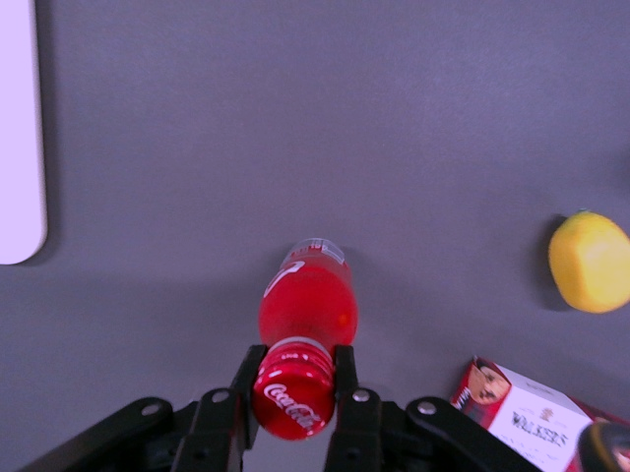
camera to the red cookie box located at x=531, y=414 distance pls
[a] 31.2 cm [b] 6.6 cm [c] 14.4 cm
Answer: [a]
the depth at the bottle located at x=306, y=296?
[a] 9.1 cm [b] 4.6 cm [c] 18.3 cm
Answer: [c]
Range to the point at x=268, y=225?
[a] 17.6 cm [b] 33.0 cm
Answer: [b]
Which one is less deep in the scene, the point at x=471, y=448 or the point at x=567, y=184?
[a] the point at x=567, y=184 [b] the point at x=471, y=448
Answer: [b]
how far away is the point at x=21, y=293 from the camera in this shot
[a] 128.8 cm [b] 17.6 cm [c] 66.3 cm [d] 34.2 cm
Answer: [d]
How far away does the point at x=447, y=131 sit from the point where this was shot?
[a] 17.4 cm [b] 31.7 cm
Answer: [b]
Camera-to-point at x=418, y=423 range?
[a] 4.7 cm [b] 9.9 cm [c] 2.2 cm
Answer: [b]
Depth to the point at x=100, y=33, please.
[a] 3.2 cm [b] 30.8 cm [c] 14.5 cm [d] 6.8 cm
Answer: [b]
